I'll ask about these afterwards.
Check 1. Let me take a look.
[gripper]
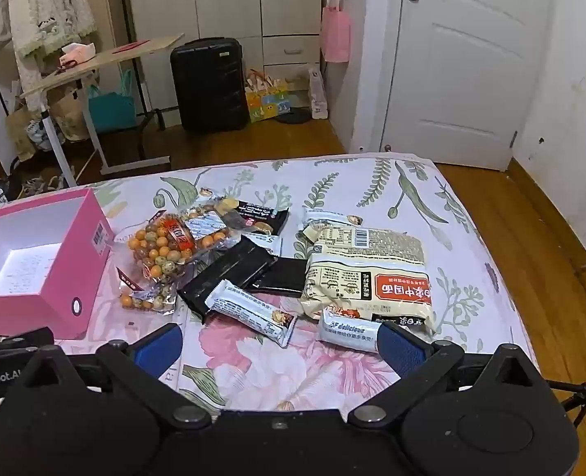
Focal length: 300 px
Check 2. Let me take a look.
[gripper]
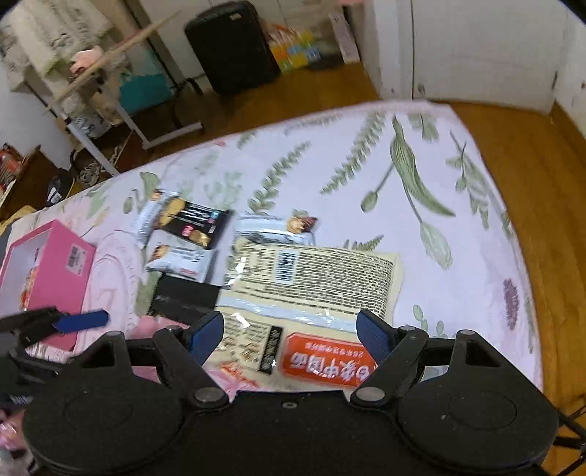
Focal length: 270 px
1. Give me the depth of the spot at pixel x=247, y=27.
~99.0cm
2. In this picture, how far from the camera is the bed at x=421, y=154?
~31.0cm
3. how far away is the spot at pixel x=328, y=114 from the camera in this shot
~40.6cm
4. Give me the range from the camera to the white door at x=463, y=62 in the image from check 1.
~105.5cm
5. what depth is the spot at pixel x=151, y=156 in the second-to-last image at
~147.3cm
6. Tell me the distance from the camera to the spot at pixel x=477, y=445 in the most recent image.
~3.2cm
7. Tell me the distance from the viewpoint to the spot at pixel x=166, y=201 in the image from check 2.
~38.6cm
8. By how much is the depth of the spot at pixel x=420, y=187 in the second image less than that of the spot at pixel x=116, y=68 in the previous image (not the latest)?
111.6cm
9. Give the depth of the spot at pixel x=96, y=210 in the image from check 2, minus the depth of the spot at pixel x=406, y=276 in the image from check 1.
12.9cm
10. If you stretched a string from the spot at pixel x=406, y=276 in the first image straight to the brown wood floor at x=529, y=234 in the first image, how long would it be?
~128.7cm
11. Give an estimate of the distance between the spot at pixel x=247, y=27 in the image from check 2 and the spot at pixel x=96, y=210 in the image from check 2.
~116.2cm
